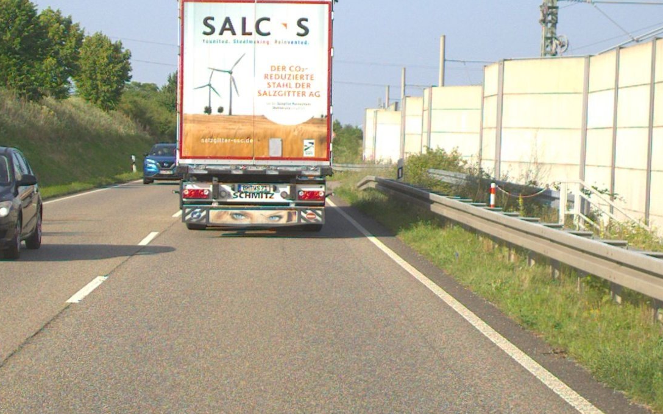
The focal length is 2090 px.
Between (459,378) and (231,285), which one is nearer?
(459,378)

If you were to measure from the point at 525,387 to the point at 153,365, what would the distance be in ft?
8.55

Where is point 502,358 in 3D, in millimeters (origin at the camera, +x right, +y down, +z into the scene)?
(1230, 1080, 15070)

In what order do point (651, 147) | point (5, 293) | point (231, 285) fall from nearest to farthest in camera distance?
point (5, 293), point (231, 285), point (651, 147)

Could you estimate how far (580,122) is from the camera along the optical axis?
59946 mm

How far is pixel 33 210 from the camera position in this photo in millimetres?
27583

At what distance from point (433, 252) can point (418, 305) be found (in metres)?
9.57

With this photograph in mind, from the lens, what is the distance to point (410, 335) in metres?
16.8

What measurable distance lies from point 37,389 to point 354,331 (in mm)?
4851

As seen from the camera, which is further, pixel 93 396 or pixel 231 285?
pixel 231 285

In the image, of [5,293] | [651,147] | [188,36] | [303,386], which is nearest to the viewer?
[303,386]

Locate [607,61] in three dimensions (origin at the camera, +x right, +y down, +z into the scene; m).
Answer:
(7.67, -4.05, 58.31)

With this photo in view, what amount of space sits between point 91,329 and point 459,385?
14.2ft

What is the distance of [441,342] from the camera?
16.2 metres

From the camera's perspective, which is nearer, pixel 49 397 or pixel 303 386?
pixel 49 397

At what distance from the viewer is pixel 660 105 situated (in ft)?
163

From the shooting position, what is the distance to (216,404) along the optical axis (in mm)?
12143

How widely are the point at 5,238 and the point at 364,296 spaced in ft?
27.1

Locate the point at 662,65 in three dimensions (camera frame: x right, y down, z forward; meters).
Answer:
(7.86, -3.35, 49.82)

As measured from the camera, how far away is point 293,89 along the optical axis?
109 ft

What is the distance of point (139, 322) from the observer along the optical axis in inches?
682

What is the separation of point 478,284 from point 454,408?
10.4m

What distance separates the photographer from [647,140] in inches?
2027
